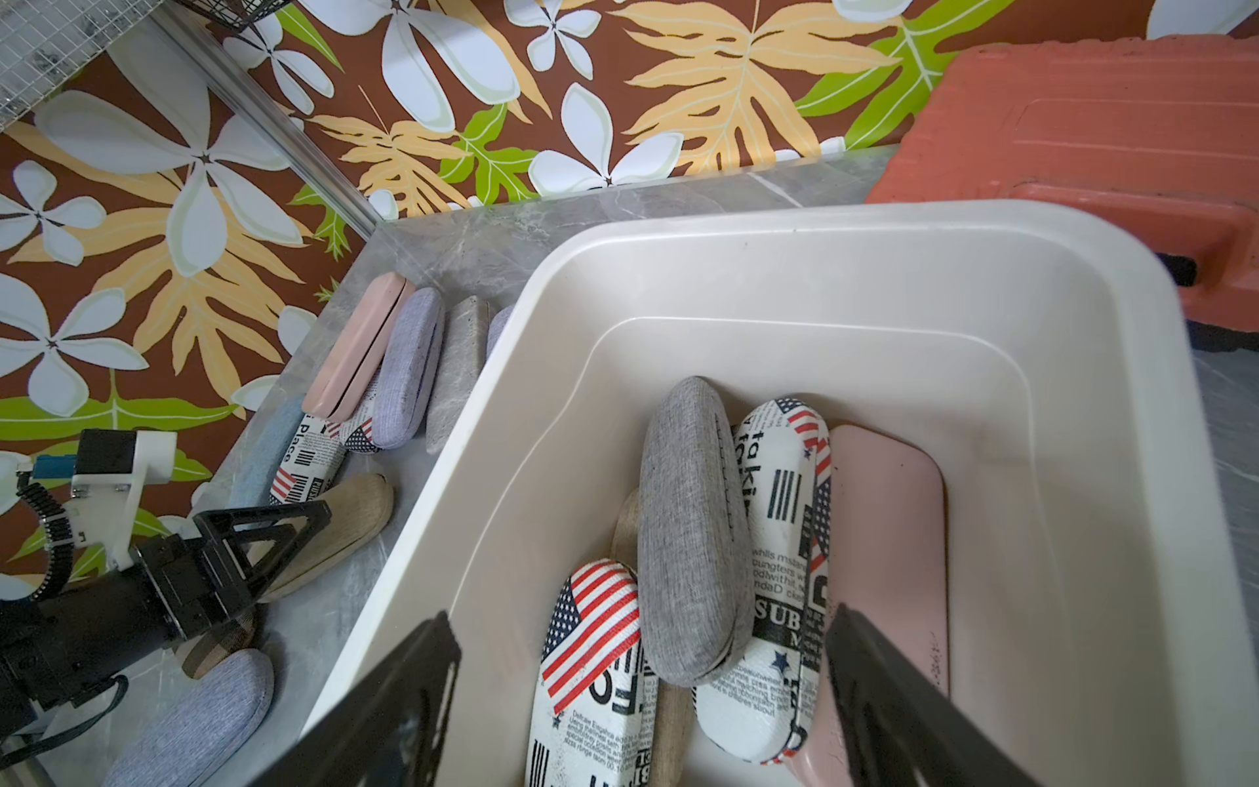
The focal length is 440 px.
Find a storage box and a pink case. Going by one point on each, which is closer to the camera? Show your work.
Storage box: pixel (981, 329), depth ≈ 17.6 cm
Pink case: pixel (343, 378), depth ≈ 44.2 cm
Comparison: 17.6 < 44.2
Answer: storage box
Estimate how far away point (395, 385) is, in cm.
41.8
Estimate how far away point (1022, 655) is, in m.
0.151
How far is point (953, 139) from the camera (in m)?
0.320
